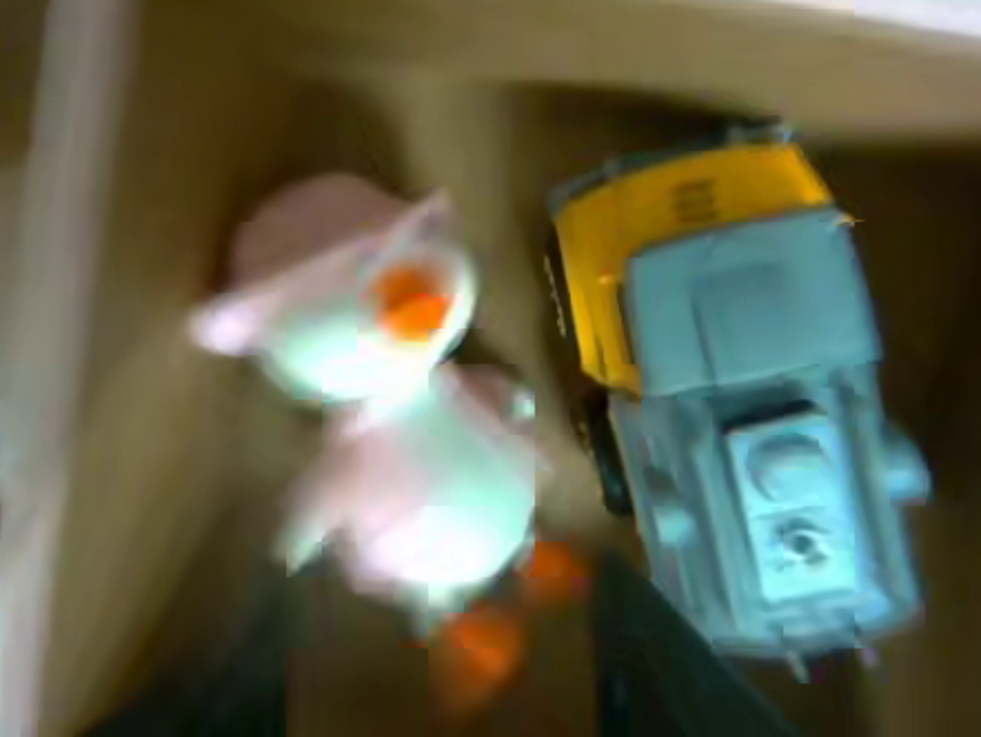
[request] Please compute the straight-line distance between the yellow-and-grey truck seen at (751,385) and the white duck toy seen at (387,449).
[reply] roughly 7.7 cm
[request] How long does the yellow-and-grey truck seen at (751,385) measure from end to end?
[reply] roughly 10.2 cm
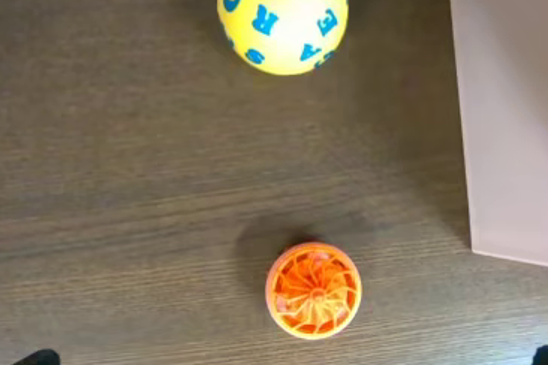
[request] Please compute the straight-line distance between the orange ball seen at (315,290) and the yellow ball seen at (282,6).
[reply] roughly 14.2 cm
